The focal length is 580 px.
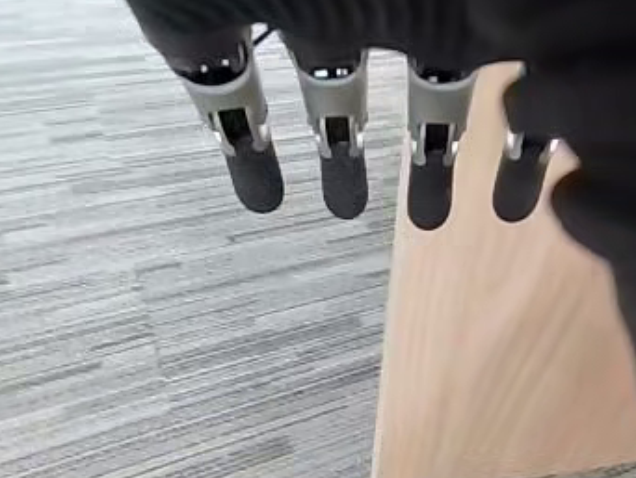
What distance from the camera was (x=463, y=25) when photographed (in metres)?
0.085

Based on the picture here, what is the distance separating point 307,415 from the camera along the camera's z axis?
579 millimetres

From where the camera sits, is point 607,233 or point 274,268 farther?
point 274,268

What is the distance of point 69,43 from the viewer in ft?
4.039

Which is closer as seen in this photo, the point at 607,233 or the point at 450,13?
the point at 607,233

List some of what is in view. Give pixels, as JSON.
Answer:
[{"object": "wooden door", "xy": [503, 361]}]

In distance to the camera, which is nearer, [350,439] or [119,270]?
[350,439]

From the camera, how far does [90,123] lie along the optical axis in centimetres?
101.3

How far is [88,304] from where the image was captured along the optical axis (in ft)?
2.288

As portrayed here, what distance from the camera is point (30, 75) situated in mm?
1124

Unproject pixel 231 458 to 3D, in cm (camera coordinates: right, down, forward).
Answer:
(-8.4, 21.1, 54.0)

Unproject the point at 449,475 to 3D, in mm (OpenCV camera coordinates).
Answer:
(109, 197, 455)

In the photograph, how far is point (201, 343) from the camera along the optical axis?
65.5 cm

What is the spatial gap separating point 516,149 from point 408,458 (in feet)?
1.128

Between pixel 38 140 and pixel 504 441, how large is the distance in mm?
836

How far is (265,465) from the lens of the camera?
0.533 metres

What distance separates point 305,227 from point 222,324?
0.692 ft

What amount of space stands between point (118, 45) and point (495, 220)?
3.638 ft
